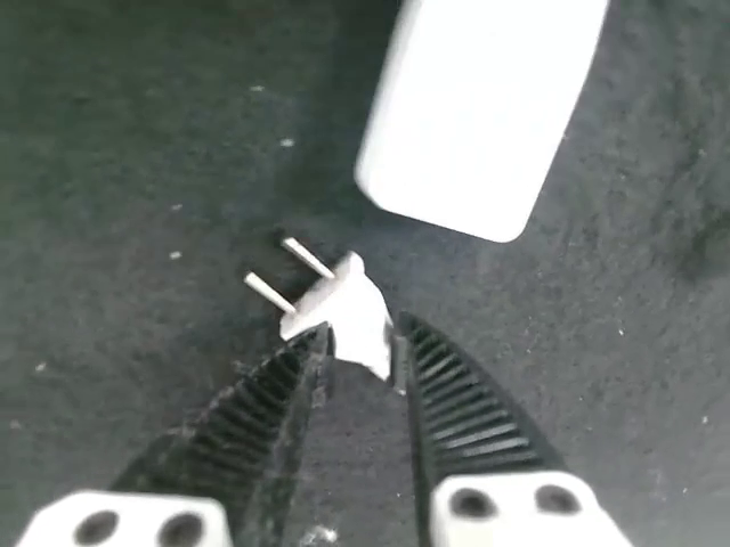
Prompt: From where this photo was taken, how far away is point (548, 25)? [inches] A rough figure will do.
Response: 4

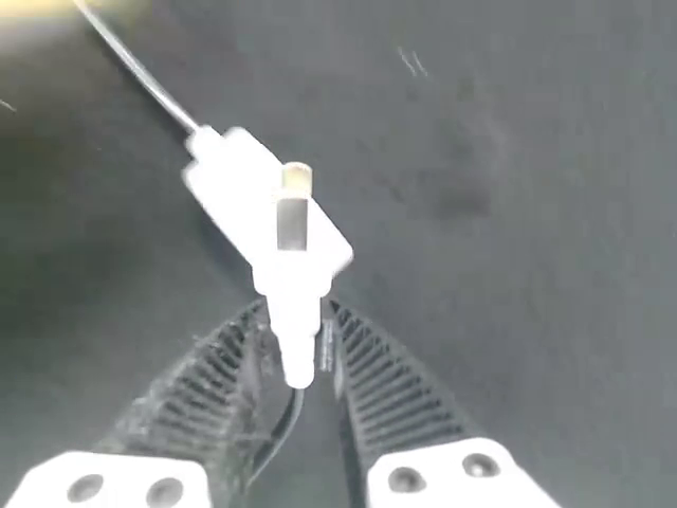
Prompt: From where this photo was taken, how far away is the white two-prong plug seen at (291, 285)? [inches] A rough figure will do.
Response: 4

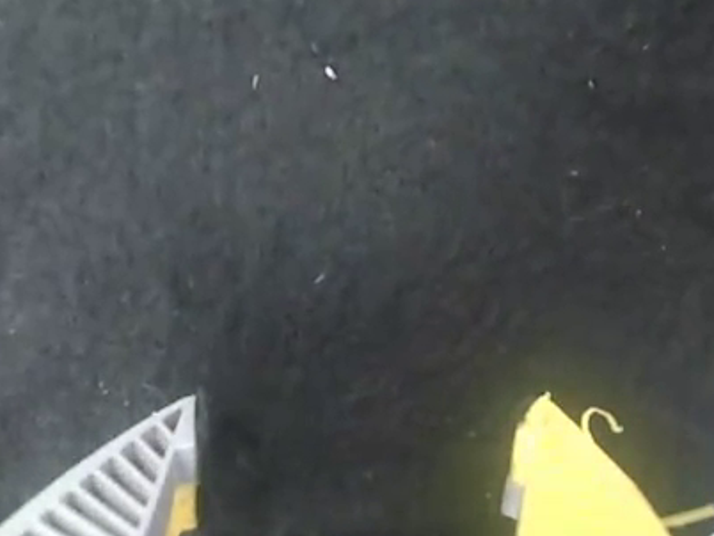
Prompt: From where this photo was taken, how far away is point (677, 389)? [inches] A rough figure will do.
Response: 5

